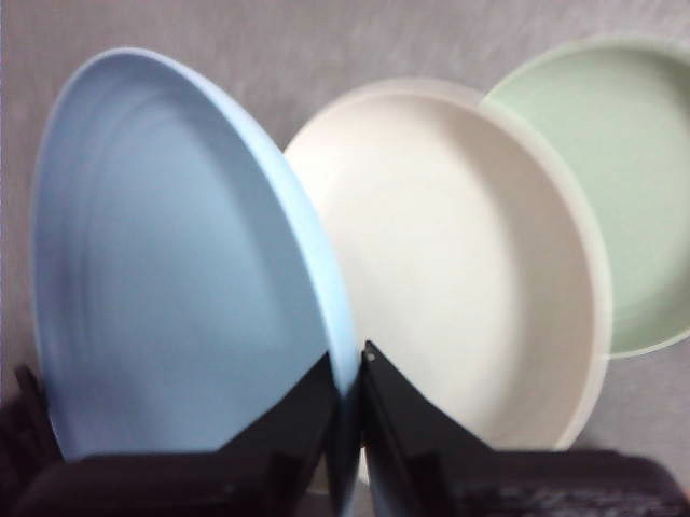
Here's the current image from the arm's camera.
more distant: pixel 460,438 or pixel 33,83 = pixel 33,83
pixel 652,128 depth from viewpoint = 0.321 metres
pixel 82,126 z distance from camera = 0.194 metres
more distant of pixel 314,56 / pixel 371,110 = pixel 314,56
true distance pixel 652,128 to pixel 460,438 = 0.319 metres
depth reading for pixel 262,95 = 0.429 metres
